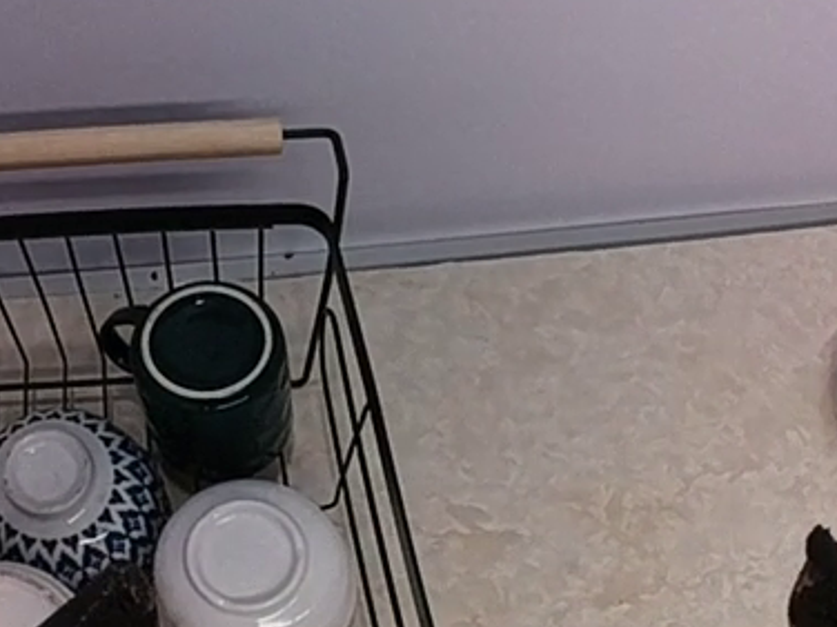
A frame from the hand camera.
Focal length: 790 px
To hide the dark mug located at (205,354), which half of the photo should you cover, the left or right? left
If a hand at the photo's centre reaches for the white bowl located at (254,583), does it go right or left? left
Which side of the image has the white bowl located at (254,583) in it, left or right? left
